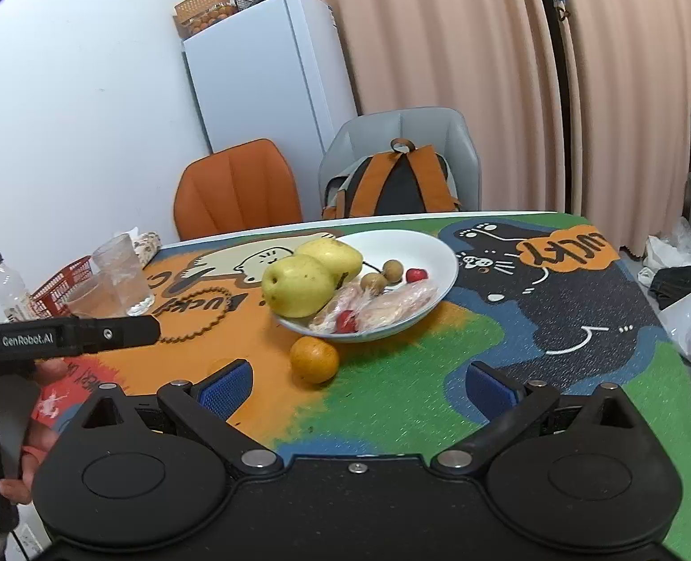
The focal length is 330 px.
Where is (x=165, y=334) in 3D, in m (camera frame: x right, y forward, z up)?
(-0.253, 0.417, -0.075)

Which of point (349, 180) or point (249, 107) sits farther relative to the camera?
point (249, 107)

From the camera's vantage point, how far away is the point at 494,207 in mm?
1523

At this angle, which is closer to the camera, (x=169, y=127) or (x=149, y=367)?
(x=149, y=367)

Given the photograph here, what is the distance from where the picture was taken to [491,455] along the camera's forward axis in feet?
0.18

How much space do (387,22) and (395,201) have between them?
1.08 metres

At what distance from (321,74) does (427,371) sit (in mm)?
1130

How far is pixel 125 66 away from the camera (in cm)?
80.7

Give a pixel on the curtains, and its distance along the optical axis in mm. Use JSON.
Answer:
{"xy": [482, 77], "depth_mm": 1204}

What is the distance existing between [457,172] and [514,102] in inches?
33.55

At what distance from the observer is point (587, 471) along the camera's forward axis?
4.2 centimetres

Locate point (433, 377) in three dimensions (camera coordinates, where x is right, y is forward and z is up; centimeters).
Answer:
(7.3, 26.7, -8.2)

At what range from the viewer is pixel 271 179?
114.2 centimetres

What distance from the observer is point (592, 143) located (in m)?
1.15

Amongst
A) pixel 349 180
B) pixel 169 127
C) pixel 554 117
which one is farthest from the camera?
pixel 554 117

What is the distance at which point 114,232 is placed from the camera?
0.88 meters

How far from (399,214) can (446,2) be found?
3.812ft

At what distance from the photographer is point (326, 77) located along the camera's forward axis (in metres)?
1.08
